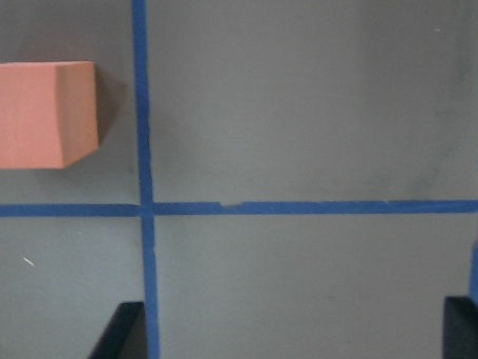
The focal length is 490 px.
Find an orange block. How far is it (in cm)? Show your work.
Pixel: (29, 110)
Endpoints: (26, 62), (33, 168)
Apparent span = √((33 - 26)² + (168 - 62)²) = 106 px
Physical span ≈ 6.4 cm
Distance = focal length · physical span / apparent span = 490 · 6.4 / 106 = 29.6 cm
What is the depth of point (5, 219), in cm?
36.8
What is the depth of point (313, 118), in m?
0.346
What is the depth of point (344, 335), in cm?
37.5
